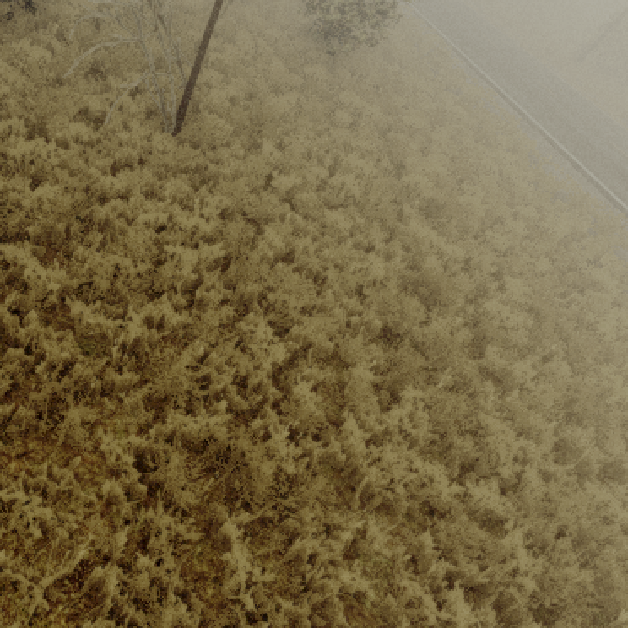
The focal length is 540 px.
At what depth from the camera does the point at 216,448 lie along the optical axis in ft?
19.0

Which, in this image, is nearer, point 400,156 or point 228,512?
point 228,512

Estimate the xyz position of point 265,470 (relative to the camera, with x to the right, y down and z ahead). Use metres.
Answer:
(-0.49, 1.42, 5.34)

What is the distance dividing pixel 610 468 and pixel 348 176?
19.6 feet

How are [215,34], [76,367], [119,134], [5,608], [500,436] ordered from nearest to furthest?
[5,608] → [76,367] → [500,436] → [119,134] → [215,34]

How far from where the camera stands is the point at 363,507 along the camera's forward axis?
648 centimetres

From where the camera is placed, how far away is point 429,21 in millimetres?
25312

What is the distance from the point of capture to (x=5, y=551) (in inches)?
176

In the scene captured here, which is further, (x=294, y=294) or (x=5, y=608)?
(x=294, y=294)

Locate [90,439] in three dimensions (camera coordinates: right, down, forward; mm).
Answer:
(-2250, 1243, 5364)

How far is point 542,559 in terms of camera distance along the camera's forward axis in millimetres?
6524

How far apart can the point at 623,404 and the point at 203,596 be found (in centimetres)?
706

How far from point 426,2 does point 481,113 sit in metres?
15.5

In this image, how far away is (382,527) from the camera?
6327 mm

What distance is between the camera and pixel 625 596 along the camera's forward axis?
6963 millimetres

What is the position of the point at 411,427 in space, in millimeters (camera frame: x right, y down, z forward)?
(1153, 1367, 7389)

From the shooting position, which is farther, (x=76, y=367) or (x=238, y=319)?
(x=238, y=319)

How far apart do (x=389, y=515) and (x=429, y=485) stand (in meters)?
0.56

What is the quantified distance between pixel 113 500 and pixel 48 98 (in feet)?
21.5

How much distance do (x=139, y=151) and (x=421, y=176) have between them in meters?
5.88

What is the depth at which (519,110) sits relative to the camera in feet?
66.2

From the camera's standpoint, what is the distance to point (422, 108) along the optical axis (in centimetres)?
1566

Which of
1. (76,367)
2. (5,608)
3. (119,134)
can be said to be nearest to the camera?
(5,608)
